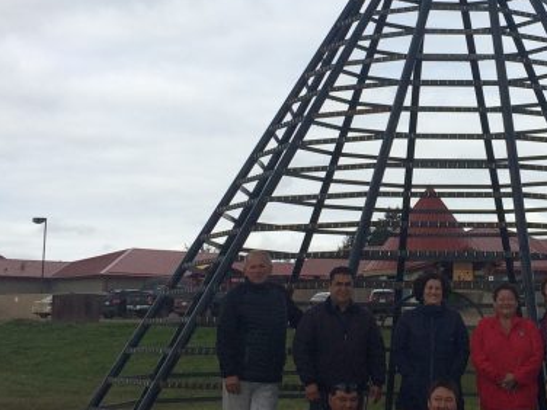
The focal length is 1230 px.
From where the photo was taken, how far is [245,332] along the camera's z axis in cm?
789

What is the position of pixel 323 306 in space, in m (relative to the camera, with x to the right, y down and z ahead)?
(0.32, 0.63, 7.82)

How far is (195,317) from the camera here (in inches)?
343

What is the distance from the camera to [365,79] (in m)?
10.1

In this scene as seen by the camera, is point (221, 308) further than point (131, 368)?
No

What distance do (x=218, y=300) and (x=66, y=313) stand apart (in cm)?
3580

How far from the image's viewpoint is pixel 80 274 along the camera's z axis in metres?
63.3

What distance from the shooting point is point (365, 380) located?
757 cm

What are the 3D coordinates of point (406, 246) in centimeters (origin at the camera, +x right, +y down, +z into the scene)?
(133, 42, 1233)

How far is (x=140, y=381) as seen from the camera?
9066mm

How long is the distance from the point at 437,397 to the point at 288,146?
2.94 metres

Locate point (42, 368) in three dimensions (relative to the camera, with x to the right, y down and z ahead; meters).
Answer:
(-4.82, 3.46, 27.69)

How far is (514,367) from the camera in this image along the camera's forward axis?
7.32 m

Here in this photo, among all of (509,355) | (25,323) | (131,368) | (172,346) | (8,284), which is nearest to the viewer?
(509,355)

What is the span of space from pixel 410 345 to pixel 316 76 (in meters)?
3.00

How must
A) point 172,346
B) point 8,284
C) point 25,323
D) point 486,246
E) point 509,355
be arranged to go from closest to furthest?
point 509,355, point 172,346, point 486,246, point 25,323, point 8,284

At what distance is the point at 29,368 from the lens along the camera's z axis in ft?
91.6

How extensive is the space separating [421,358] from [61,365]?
68.7 feet

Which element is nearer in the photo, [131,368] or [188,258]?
[188,258]

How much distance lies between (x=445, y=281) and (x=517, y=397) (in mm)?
1258

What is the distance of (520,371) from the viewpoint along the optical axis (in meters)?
7.32

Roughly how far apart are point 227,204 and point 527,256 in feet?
8.59

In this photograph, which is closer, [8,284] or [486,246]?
[486,246]
